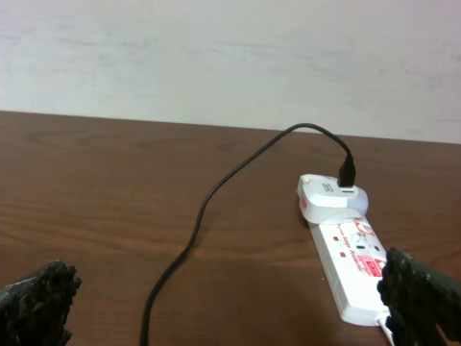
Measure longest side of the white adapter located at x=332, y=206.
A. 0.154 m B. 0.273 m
A
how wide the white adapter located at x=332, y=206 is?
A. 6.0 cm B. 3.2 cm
A
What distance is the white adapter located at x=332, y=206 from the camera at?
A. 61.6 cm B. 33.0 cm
B
